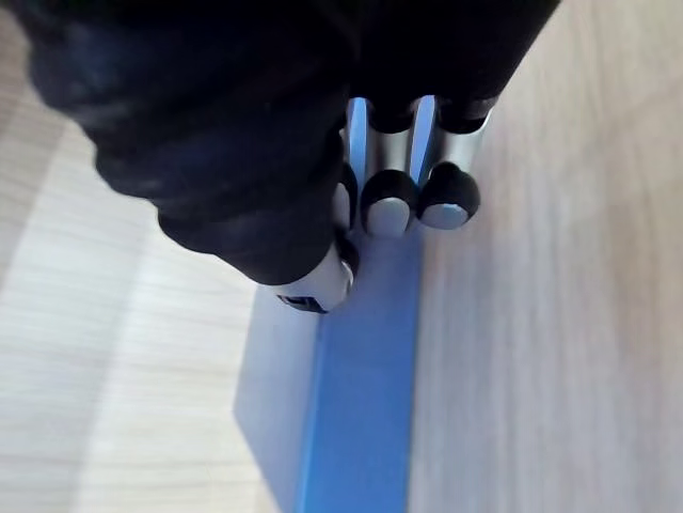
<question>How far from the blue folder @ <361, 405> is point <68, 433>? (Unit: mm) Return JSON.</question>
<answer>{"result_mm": 259}</answer>
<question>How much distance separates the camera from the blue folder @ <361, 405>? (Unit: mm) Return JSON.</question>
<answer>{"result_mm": 140}</answer>
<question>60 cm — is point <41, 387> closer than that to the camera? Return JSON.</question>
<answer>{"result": true}</answer>
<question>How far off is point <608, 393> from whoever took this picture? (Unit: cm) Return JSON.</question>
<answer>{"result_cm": 8.6}</answer>
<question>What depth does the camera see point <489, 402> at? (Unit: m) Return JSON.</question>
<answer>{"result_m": 0.121}</answer>
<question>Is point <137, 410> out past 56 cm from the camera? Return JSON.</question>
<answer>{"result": false}</answer>
